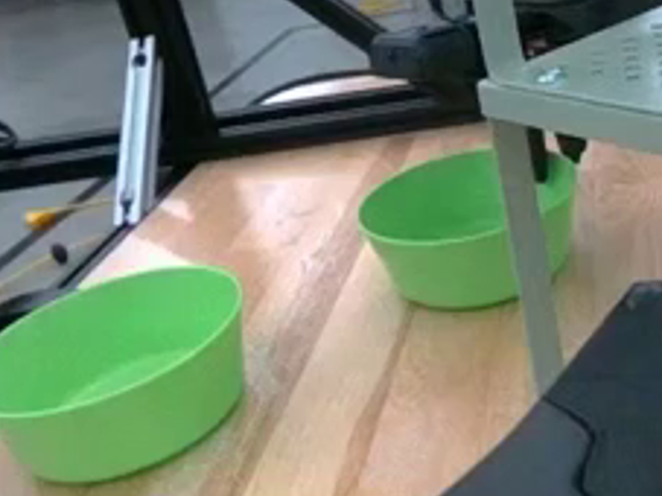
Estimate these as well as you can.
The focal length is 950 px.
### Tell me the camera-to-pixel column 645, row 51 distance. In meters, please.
0.296

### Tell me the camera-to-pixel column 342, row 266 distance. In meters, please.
0.591

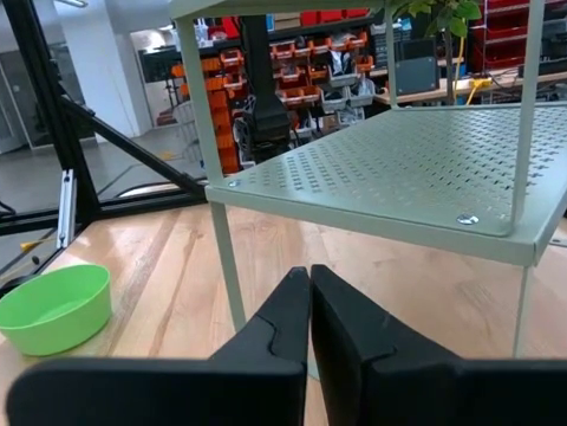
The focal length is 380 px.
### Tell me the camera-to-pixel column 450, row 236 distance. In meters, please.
0.187

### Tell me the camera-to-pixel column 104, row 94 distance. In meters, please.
4.186

